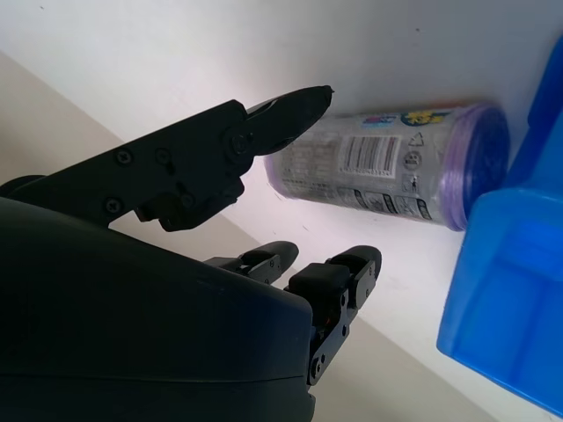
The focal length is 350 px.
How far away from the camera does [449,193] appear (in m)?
0.121

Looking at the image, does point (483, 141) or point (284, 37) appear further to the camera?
point (284, 37)

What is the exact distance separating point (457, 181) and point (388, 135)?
0.110 feet

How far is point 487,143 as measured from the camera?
12.2 cm

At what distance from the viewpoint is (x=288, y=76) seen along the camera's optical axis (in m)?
0.185

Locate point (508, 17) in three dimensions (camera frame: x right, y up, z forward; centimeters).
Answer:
(7.2, 6.4, 11.2)

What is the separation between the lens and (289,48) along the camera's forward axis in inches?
6.80

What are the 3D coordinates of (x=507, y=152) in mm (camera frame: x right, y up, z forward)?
(85, 23, 133)

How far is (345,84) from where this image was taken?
168 millimetres

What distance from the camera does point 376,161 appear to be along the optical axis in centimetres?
13.9

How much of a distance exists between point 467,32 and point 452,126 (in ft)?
0.113

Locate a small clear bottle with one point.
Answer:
(386,167)

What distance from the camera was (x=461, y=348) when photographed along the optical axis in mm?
175

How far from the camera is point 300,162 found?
6.54 inches

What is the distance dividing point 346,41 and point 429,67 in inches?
1.50

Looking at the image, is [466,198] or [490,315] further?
[490,315]
